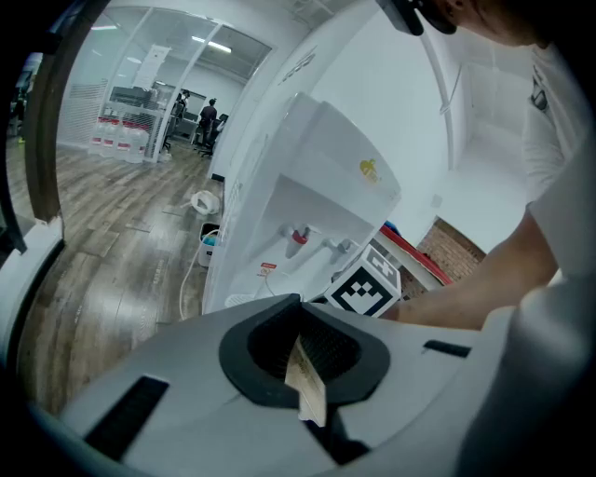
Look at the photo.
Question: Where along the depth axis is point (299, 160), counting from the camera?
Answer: About 0.151 m

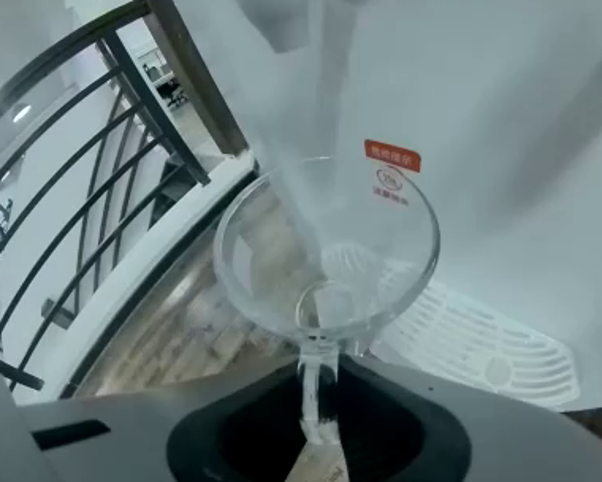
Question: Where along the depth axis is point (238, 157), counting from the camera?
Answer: About 1.281 m

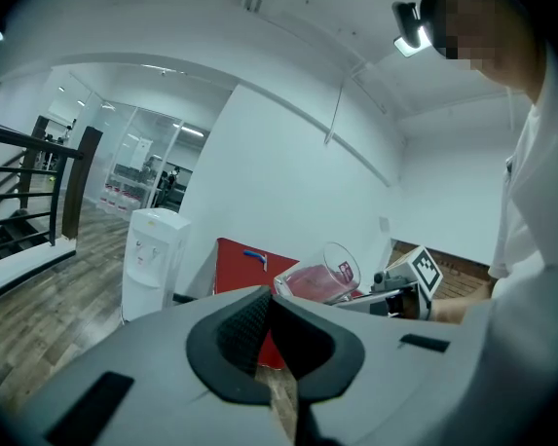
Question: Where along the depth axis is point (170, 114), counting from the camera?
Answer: About 2.197 m

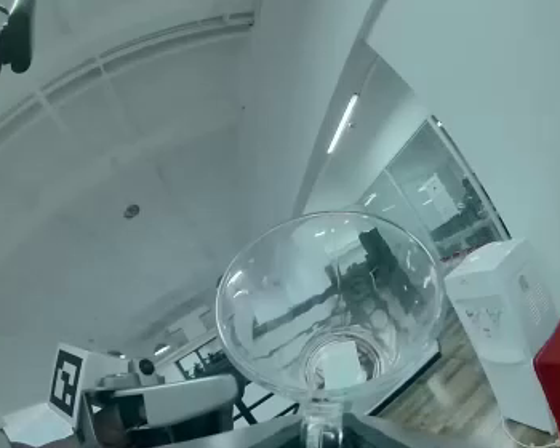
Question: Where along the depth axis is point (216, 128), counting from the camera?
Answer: About 3.304 m

